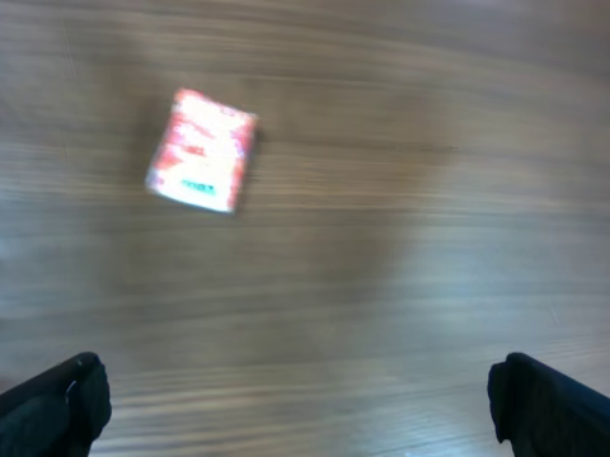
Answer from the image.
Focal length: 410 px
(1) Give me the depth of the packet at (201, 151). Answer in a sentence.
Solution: From the lens, the packet at (201, 151) is about 0.280m away.
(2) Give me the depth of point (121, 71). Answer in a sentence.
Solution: From the lens, point (121, 71) is about 0.295m away.
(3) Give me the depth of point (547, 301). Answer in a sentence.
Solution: From the lens, point (547, 301) is about 0.399m away.
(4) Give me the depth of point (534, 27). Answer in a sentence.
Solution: From the lens, point (534, 27) is about 0.423m away.
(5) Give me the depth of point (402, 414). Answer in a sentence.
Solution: From the lens, point (402, 414) is about 0.341m away.
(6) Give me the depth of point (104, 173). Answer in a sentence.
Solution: From the lens, point (104, 173) is about 0.286m away.
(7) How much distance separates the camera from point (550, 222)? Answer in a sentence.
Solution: From the lens, point (550, 222) is about 0.408m away.
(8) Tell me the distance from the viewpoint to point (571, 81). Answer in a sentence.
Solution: Point (571, 81) appears at a camera distance of 0.433m.
